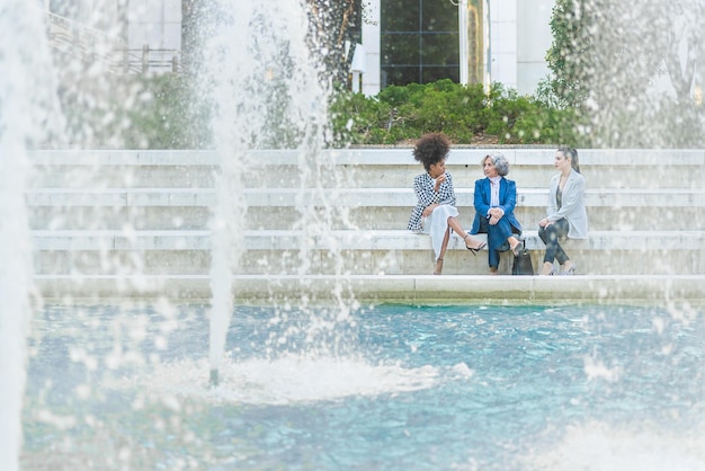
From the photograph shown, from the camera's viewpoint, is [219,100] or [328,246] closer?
[219,100]

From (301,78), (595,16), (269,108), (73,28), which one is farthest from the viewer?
(73,28)

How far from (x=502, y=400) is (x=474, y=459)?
75.4 inches

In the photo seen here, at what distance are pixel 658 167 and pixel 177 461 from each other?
48.5 ft

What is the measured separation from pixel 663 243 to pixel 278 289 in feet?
13.9

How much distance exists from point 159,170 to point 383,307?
6748mm

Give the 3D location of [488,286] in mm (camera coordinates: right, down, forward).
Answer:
(1171, 442, 15214)

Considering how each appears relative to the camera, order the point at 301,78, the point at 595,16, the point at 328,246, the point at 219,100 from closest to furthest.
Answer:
the point at 219,100, the point at 328,246, the point at 301,78, the point at 595,16

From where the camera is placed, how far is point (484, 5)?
3377 cm

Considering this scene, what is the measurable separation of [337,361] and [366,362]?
0.72ft

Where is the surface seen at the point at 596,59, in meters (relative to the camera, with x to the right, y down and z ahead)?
(4.23, -3.06, 30.59)

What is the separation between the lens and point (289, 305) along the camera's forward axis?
15.0 metres

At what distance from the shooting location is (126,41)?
137 feet

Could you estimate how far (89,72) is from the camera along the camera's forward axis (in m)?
43.4

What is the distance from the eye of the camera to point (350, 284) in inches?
599

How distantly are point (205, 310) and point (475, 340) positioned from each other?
3312mm

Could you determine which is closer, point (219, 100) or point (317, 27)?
point (219, 100)

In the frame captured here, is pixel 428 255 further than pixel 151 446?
Yes

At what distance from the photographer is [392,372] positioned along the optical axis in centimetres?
1044

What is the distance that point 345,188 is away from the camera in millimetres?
20545

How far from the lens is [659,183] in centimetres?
2112

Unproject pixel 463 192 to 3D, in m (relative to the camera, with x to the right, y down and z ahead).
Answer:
(1.25, -0.49, 19.79)

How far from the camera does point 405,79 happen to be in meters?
43.5
